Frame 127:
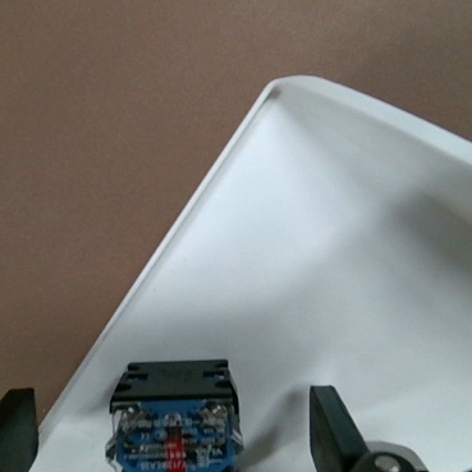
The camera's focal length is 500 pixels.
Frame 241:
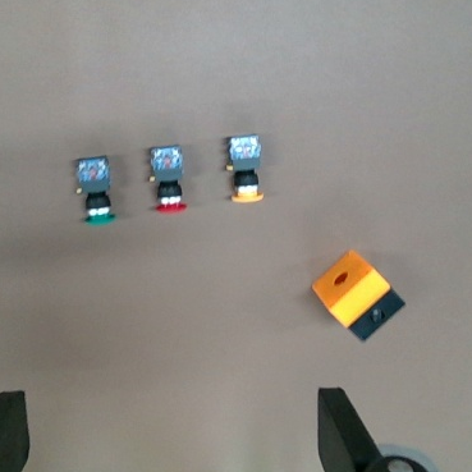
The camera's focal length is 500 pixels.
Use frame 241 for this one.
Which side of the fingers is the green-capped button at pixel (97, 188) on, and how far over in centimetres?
10.8 to the left
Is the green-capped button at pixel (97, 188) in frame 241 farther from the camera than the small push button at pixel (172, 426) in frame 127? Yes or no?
yes
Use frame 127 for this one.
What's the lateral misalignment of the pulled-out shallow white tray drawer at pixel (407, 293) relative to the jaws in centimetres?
7.5 to the right
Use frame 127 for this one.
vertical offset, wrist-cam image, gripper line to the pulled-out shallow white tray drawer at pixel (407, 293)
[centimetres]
3.6 up
